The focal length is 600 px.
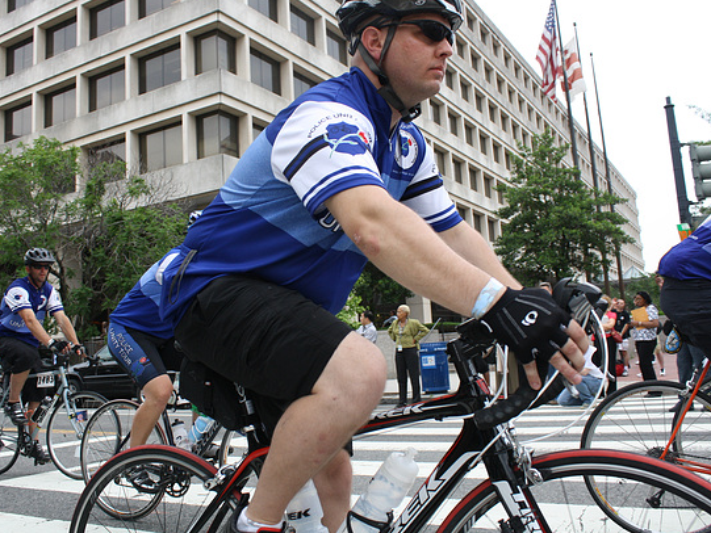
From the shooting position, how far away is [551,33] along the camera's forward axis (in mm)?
26957

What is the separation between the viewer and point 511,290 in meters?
1.46

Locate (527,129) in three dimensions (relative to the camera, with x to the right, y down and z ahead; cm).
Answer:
(1716, -1372, 6084)

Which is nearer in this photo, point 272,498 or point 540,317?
point 540,317

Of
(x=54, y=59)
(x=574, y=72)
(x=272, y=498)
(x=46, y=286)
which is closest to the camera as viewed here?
(x=272, y=498)

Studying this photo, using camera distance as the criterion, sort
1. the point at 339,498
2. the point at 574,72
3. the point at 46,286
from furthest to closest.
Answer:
the point at 574,72 > the point at 46,286 > the point at 339,498

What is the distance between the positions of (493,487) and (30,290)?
5.81 m

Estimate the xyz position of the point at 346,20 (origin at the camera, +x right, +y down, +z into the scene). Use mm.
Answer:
(-32, -844, 2059)

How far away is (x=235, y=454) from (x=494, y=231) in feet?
155

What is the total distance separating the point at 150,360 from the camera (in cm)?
424

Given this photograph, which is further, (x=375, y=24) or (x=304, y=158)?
(x=375, y=24)

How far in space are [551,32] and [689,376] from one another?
72.3 ft

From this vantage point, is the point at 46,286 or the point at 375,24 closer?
the point at 375,24

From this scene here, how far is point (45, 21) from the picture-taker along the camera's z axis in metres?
31.6

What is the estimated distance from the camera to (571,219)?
33612 millimetres

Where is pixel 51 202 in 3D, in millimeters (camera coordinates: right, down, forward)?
(-11270, -2366, 21895)

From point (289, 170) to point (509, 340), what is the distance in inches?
28.3

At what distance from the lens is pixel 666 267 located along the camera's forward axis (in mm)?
3451

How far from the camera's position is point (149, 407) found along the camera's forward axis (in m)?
4.10

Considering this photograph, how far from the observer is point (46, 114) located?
104 feet

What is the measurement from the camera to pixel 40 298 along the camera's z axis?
6.21 meters

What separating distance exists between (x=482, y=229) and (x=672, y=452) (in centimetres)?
4613

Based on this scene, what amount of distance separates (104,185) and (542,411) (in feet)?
62.5
